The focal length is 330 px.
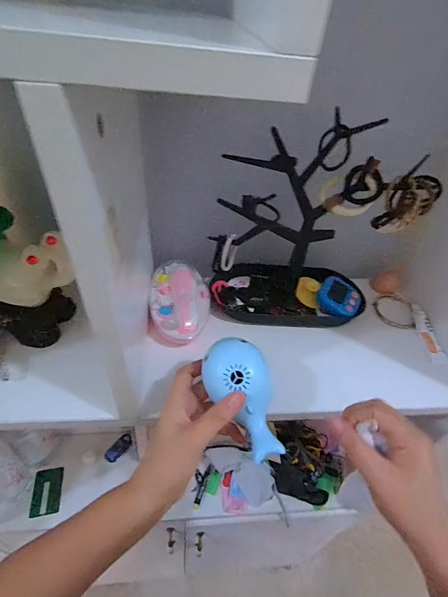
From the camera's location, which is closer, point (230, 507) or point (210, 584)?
point (230, 507)

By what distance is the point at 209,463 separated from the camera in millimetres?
703

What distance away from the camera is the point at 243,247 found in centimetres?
51.1

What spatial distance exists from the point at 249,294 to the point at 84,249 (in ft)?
1.03

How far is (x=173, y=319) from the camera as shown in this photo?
1.389 ft

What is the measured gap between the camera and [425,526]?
253 mm

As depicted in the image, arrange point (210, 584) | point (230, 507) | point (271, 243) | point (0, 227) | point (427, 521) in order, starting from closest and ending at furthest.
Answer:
point (427, 521) < point (0, 227) < point (271, 243) < point (230, 507) < point (210, 584)

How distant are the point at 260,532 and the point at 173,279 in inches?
48.14

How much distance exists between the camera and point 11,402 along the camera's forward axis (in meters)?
0.35

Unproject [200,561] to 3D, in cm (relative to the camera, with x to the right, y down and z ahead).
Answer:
(-8.3, 93.7, 116.9)

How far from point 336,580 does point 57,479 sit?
3.595 feet

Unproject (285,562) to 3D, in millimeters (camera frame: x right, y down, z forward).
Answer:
(228, 980, 1217)

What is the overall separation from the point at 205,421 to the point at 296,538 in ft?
4.21

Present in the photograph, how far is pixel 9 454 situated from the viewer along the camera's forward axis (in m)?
0.59

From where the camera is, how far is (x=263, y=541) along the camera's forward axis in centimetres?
124.6

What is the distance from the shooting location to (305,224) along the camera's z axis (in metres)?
0.41

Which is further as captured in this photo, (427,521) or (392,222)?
(392,222)

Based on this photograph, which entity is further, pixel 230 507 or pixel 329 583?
pixel 329 583

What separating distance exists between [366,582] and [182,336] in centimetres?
129.9

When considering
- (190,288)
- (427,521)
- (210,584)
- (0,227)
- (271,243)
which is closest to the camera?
(427,521)

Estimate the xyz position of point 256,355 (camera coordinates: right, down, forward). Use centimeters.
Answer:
(3.2, 5.6, 32.5)

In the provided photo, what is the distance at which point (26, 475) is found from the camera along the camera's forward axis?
2.090 ft
